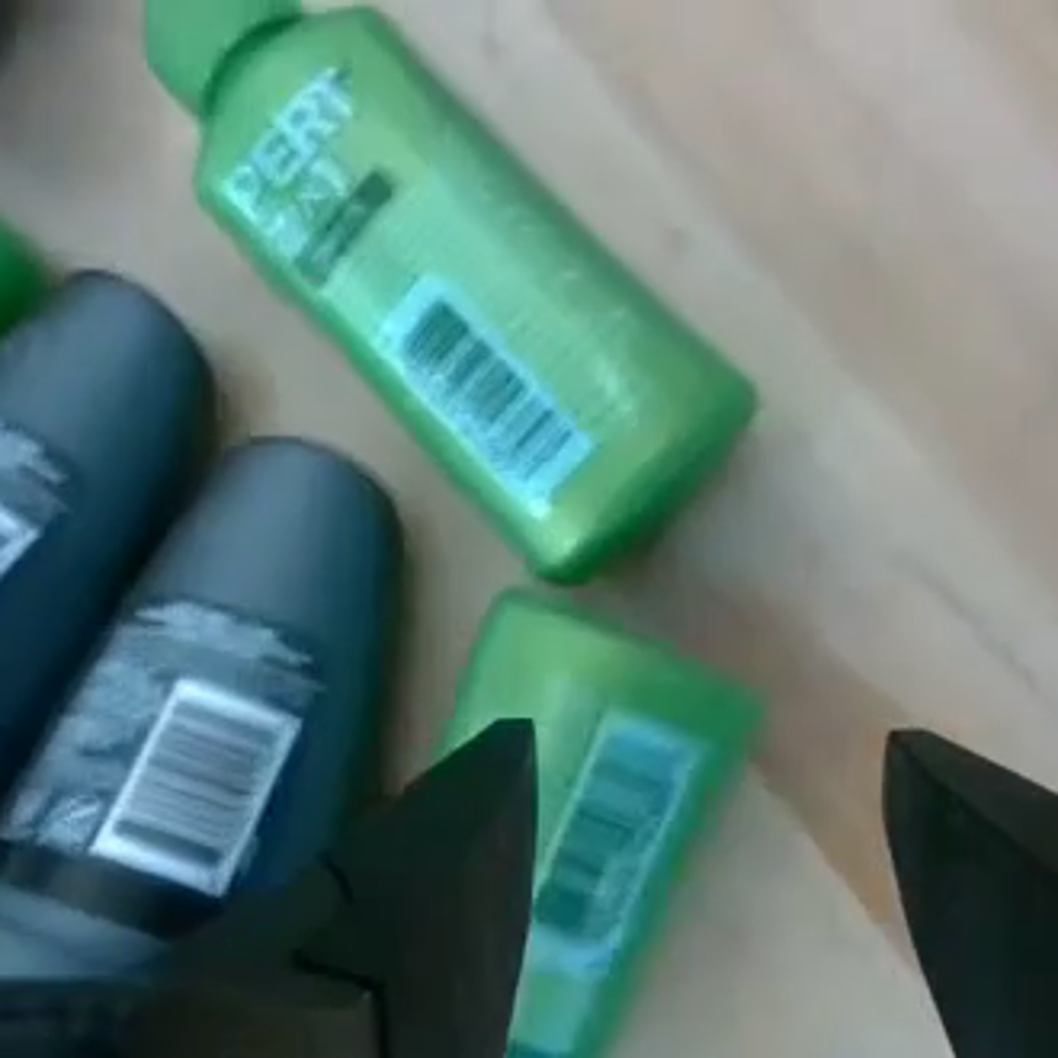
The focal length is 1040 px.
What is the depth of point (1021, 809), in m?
0.084
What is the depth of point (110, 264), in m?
0.160
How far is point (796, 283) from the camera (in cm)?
15.2
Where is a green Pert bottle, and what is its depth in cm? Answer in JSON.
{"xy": [578, 405], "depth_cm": 12.4}
